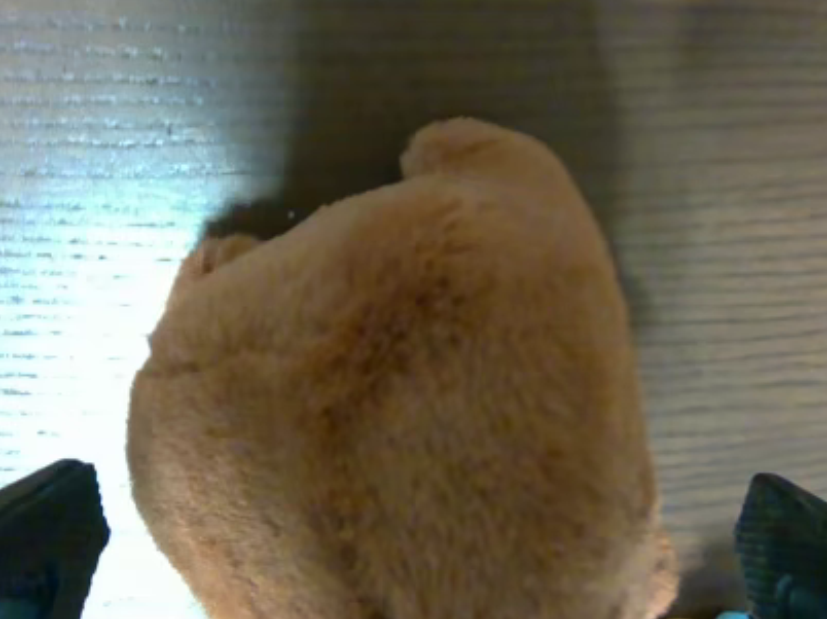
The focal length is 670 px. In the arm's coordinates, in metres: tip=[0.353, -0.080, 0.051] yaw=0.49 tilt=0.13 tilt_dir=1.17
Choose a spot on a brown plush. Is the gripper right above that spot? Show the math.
Brown plush: pixel (396, 488)
Going straight down, the gripper lands at: (408, 523)
Offset right in the picture ≈ -0.003 m
Offset up in the picture ≈ 0.012 m
Picture right, in the arm's axes = (cos(yaw), sin(yaw)) = (cos(0.49), sin(0.49)) = (0.882, 0.471)
Picture up, in the arm's axes = (-sin(yaw), cos(yaw)) = (-0.471, 0.882)
Move = offset right · picture right + offset up · picture up = -0.003 · (0.882, 0.471) + 0.012 · (-0.471, 0.882) = (-0.008, 0.009) m
Target = tip + move = (0.353, -0.080) + (-0.008, 0.009) = (0.345, -0.071) m
Length of the move = √((-0.008)² + 0.009²) = 0.012 m
Lined up (within 0.02 m)? 0.012 < 0.02, so yes
